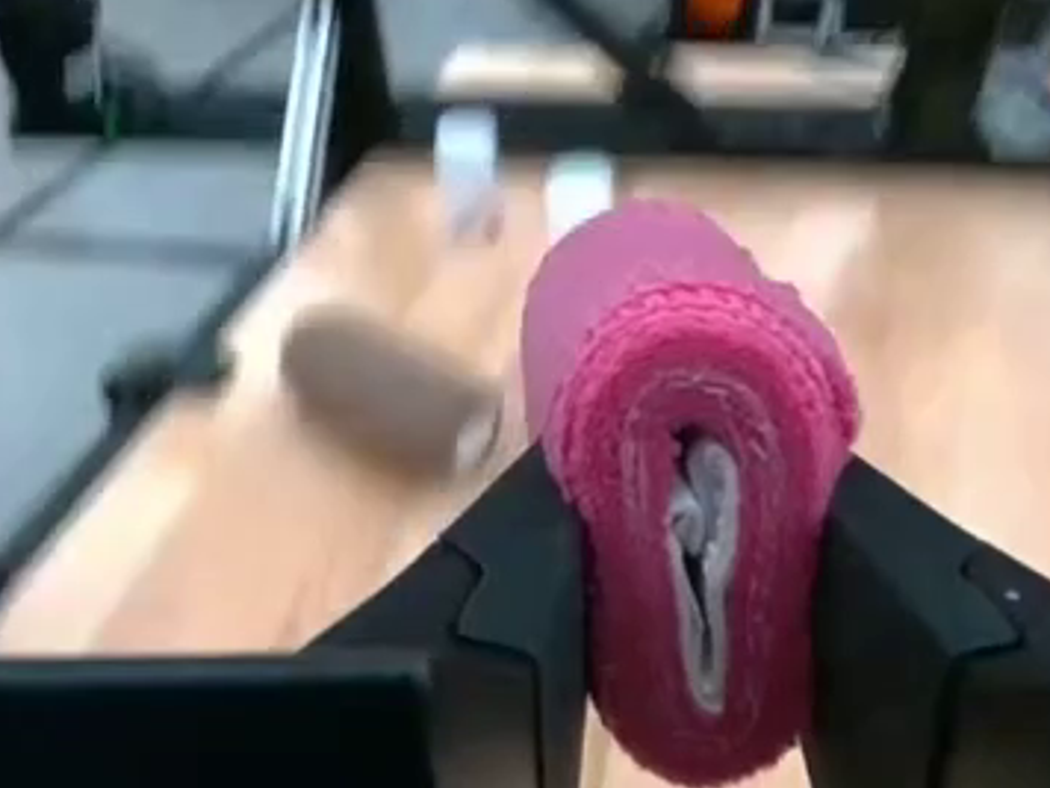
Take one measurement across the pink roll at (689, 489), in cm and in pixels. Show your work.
Actual size ≈ 2.5 cm
Edge pixels: (581, 515), (848, 453)
Size in pixels = √((848 − 581)² + (515 − 453)²) = 274 px
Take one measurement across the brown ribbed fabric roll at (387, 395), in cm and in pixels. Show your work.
Actual size ≈ 4.9 cm
Edge pixels: (362, 445), (415, 340)
Size in pixels = √((415 − 362)² + (445 − 340)²) = 118 px
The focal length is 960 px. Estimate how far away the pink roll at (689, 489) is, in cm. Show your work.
Distance = focal length × actual size / size in pixels = 960 × 2.5 / 274 = 8.8 cm
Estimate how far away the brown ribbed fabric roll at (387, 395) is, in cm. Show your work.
Distance = focal length × actual size / size in pixels = 960 × 4.9 / 118 = 39.9 cm
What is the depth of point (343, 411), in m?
0.40
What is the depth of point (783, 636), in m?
0.08
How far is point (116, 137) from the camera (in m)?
0.67
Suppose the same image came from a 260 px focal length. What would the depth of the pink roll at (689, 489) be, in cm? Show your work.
Distance = focal length × actual size / size in pixels = 260 × 2.5 / 274 = 2.4 cm
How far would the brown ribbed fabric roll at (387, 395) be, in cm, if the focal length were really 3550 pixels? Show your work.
Distance = focal length × actual size / size in pixels = 3550 × 4.9 / 118 = 147.4 cm
